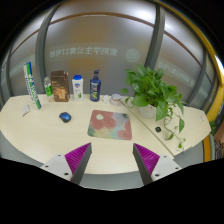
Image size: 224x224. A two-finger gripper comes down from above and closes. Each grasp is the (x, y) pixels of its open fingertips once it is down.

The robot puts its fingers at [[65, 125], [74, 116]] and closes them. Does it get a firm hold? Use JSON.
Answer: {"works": false, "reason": "slips"}

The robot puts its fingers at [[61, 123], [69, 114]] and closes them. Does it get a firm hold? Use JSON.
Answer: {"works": true}

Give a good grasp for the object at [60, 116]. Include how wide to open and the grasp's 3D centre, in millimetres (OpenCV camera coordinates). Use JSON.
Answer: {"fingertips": [[58, 120], [70, 114]], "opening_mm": 89, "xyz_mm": [-301, 36, 500]}

